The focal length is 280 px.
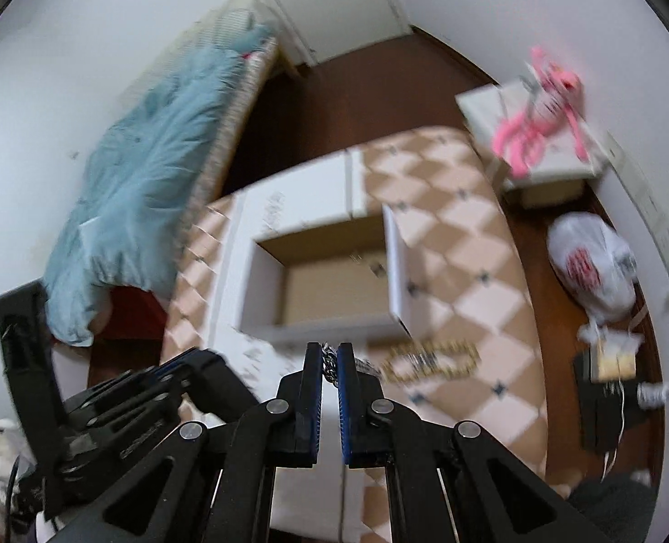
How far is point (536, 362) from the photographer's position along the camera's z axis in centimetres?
21.5

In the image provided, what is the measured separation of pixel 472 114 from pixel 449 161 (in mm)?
554

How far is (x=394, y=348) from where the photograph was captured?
285 mm

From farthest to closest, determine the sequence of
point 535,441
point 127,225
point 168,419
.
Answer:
point 127,225 → point 535,441 → point 168,419

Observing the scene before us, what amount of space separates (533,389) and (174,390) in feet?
0.987

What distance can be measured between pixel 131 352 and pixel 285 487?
1441mm

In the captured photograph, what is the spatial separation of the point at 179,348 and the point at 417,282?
39.9 centimetres

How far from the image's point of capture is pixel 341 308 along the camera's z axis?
0.331 metres

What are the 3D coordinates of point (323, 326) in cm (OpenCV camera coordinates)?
(-1.1, 5.1, 25.8)

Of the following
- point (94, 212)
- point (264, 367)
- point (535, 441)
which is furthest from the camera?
point (94, 212)

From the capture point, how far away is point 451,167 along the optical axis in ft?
1.173

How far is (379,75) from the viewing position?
4.661 ft

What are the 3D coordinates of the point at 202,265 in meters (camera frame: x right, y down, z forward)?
(-0.249, -0.013, 0.491)

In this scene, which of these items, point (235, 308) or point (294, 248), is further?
point (235, 308)

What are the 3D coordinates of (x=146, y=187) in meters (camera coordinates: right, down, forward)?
(-0.435, -0.198, 0.526)

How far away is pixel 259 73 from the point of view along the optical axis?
1162 millimetres

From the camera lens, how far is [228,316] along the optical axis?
40.5 centimetres

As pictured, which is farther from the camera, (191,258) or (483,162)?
(191,258)

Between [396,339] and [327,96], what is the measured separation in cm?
169.1

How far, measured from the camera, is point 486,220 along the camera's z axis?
30.2 cm

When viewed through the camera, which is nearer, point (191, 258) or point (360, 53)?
point (191, 258)

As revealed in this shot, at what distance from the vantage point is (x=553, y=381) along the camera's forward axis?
0.495 m

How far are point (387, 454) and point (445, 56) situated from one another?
200.4 cm
